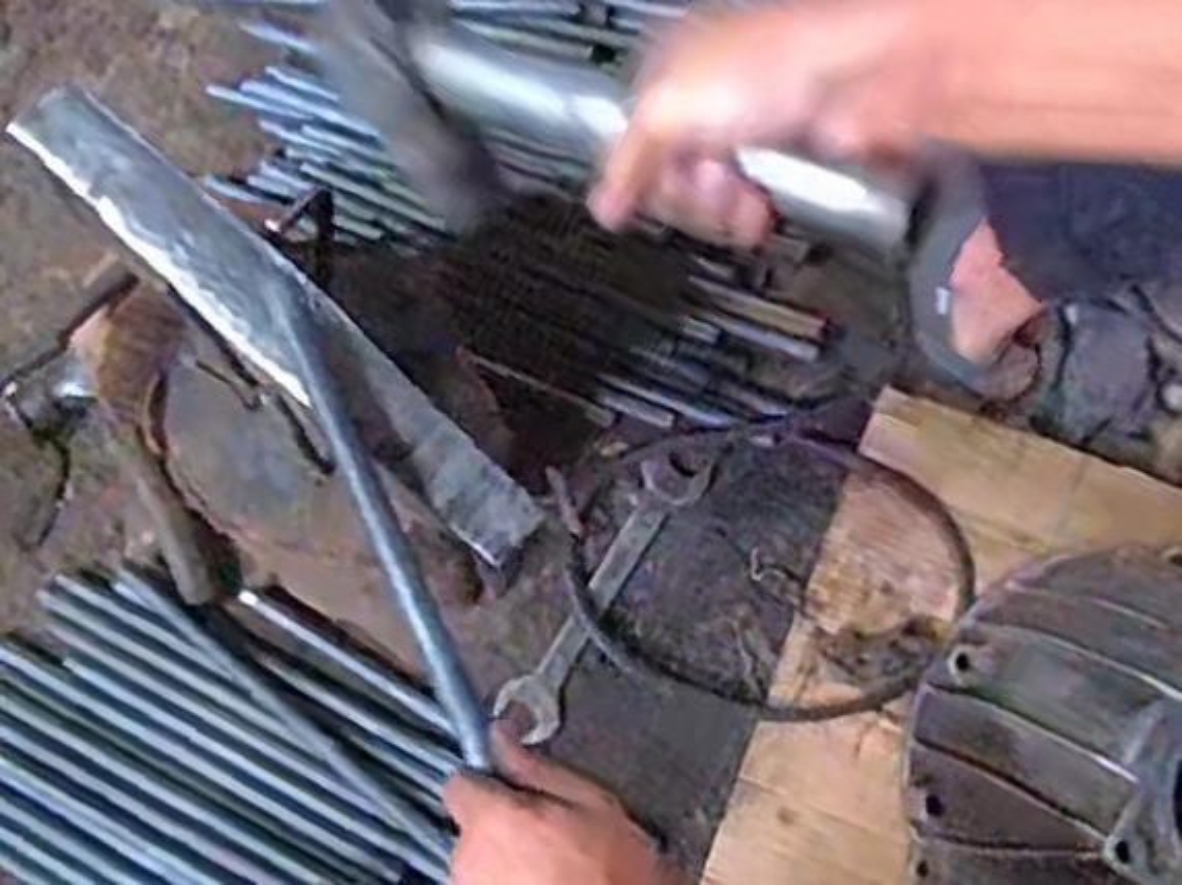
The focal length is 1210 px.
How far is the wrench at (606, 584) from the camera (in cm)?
86.8
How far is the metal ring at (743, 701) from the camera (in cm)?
86.4
